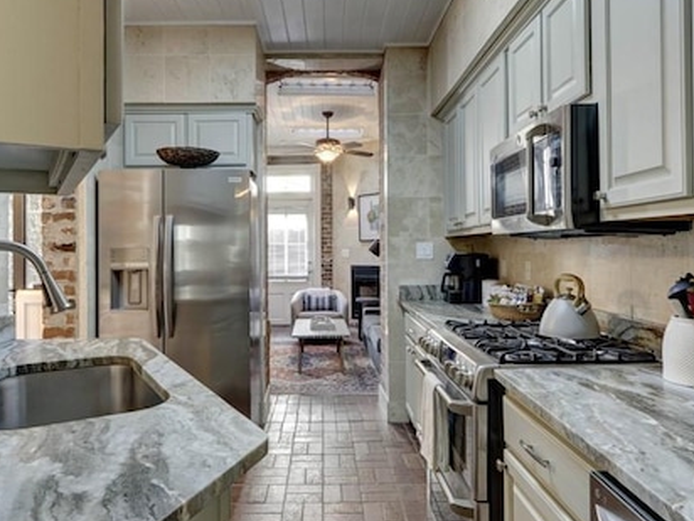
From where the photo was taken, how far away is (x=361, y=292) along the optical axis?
27.9 ft

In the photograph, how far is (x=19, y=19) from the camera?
2.10 feet

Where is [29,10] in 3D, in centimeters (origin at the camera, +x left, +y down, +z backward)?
(42, -33, -65)

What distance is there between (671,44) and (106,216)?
2.99 metres

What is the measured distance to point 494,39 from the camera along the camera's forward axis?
2392 millimetres

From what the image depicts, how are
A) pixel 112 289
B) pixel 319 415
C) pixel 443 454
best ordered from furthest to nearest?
pixel 319 415
pixel 112 289
pixel 443 454

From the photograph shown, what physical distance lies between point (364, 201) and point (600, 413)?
7.44m

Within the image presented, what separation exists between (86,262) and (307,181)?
6.12 meters

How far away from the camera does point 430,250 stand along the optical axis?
146 inches

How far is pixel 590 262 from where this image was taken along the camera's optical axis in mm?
2255

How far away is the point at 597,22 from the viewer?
1580 mm

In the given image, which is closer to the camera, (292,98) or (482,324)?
(482,324)

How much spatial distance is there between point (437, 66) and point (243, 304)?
2116mm

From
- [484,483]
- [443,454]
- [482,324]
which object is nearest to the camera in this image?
[484,483]

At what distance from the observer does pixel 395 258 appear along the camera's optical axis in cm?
368

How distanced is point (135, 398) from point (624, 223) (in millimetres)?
1706

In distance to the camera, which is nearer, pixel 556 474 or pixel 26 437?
pixel 26 437

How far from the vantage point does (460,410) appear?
1.67m

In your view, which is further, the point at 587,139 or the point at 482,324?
the point at 482,324

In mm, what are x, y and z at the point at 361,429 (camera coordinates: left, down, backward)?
(-101, 1205, -3572)

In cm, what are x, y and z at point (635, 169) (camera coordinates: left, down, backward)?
(-81, -26, -140)

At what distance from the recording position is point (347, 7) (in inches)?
125

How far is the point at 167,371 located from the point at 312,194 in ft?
24.9
